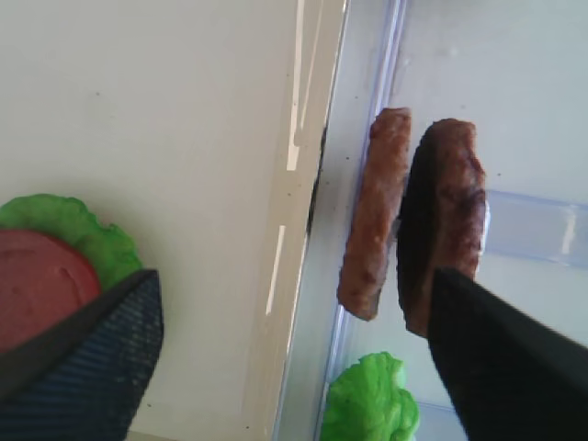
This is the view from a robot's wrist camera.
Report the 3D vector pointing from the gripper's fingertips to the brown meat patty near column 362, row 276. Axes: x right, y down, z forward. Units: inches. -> (0.9, 0.0, 1.4)
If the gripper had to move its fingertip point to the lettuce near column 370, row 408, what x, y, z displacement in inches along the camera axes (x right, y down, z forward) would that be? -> (1.5, 3.2, 4.5)
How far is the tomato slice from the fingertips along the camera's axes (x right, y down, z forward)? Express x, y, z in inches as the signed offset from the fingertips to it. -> (-5.1, 0.5, 4.5)
